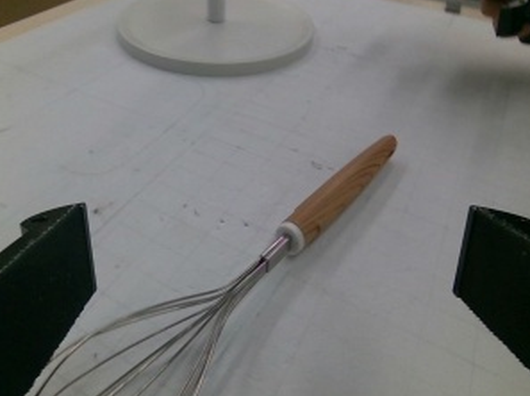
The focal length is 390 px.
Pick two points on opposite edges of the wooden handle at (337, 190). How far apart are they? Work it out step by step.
True size ≈ 2.0 cm
Edge pixels: (328, 181), (351, 204)
Size in the image = √((351 − 328)² + (204 − 181)²) = 33 px
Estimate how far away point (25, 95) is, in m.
0.32
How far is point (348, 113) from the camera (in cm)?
32.1
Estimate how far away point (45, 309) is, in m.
0.07
